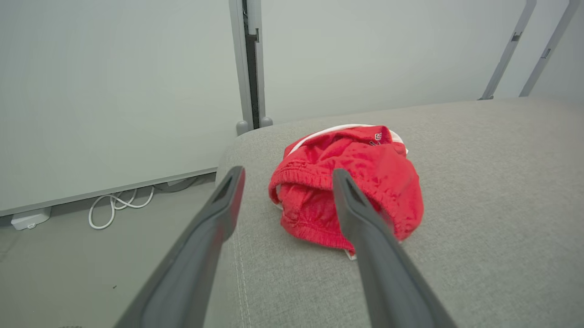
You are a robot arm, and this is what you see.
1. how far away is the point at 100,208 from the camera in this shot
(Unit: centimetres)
72.2 cm
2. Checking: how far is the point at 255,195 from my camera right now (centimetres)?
29.7 cm
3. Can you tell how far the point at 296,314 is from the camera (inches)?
7.2 in
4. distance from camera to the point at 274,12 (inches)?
22.1 in
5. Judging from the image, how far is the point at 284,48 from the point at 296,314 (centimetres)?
62.5 cm
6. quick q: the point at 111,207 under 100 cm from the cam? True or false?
true
